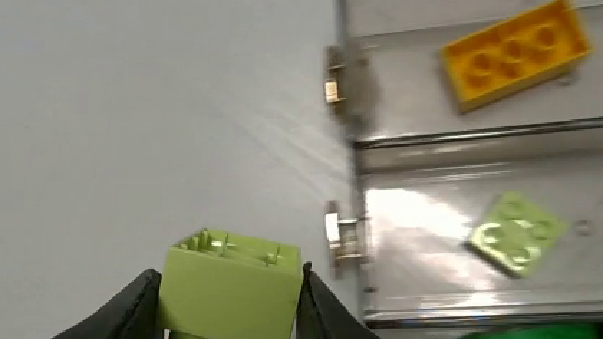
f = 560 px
The orange-yellow lego at x=536, y=46 width? 0.035 m
Need the orange-yellow lego at x=536, y=46's length. 0.065 m
From this vantage point, how far off is the orange-yellow lego at x=536, y=46? 0.274 m
